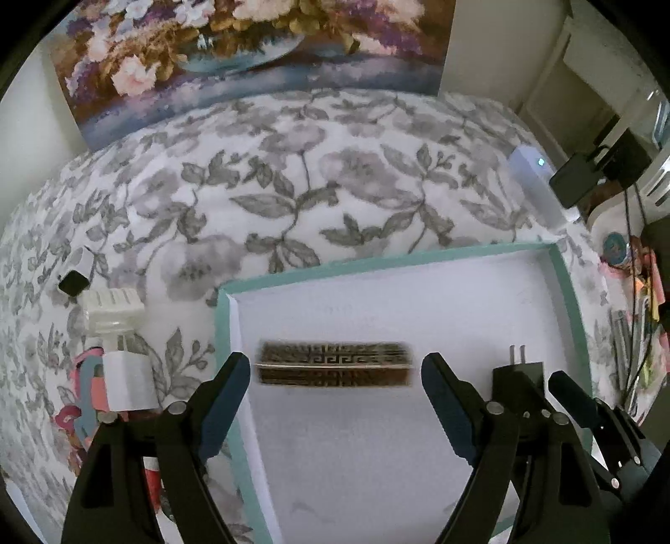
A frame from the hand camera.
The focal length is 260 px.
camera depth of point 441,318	18 cm
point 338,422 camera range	15 cm
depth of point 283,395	16 cm
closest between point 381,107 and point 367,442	point 367,442
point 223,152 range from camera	23 cm
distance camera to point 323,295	18 cm
